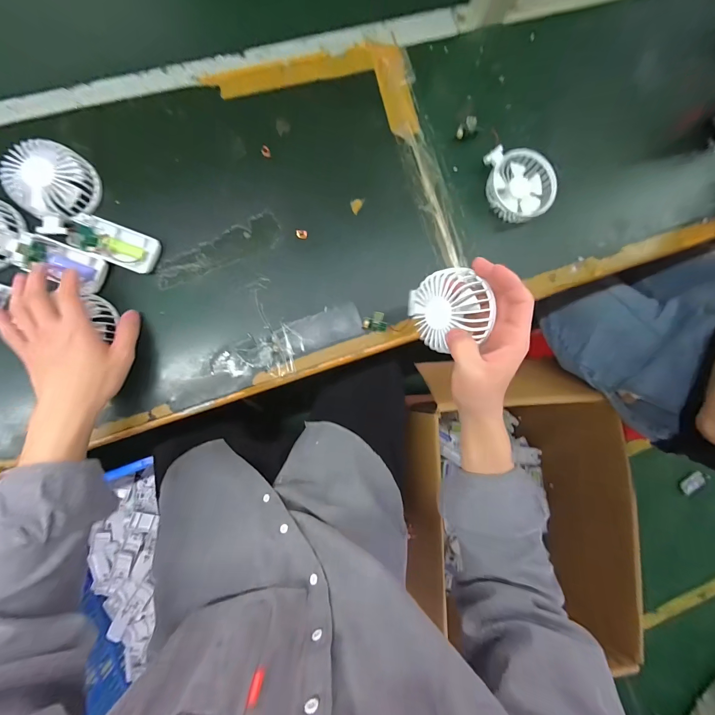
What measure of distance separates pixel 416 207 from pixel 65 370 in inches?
17.77

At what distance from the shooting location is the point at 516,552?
31.5 centimetres

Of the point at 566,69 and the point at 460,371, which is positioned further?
the point at 566,69

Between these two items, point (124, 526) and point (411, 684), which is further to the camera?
point (124, 526)

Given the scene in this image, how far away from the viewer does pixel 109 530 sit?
34.76 inches

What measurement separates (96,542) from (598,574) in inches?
49.38

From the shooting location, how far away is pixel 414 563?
0.580 m

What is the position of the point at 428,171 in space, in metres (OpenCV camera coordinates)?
(0.098, -0.258, 0.440)

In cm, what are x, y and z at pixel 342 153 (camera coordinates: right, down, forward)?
(-2.0, -27.6, 42.7)

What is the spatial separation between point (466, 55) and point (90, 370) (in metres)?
0.634

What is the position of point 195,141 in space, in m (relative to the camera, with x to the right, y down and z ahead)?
(-0.209, -0.279, 0.408)

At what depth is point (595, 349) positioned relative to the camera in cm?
64.3

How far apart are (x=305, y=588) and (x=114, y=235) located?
1.589 ft

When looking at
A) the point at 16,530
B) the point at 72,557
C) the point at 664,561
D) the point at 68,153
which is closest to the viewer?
the point at 16,530

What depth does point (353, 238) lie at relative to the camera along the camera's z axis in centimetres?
42.7

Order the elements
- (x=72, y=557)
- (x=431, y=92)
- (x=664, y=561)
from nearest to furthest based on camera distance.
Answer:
(x=72, y=557), (x=431, y=92), (x=664, y=561)

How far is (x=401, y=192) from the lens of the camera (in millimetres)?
437

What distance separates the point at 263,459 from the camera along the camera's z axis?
54.3 centimetres

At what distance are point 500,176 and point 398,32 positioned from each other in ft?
0.837

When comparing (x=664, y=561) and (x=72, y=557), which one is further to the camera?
(x=664, y=561)

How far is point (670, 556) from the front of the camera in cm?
124.3

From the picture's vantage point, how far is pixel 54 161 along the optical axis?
362 millimetres

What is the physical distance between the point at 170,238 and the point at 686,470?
69.09 inches
